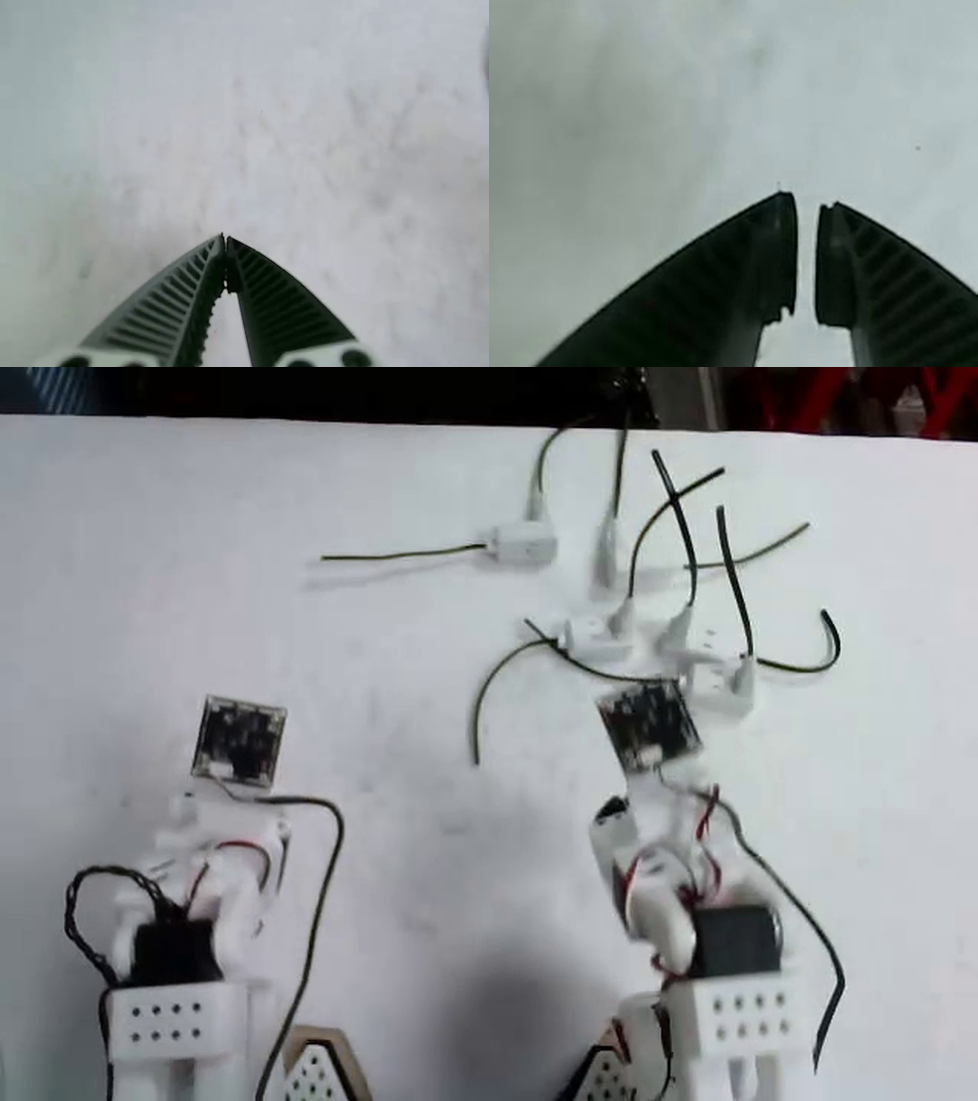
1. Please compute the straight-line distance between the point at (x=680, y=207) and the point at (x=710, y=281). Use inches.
3.5 inches
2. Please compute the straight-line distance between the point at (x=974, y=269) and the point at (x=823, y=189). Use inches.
1.7 inches
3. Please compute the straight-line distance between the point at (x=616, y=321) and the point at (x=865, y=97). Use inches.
4.6 inches
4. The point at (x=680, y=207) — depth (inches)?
8.0 inches
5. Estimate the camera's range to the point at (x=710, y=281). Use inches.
4.6 inches
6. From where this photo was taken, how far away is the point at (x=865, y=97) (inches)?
8.1 inches
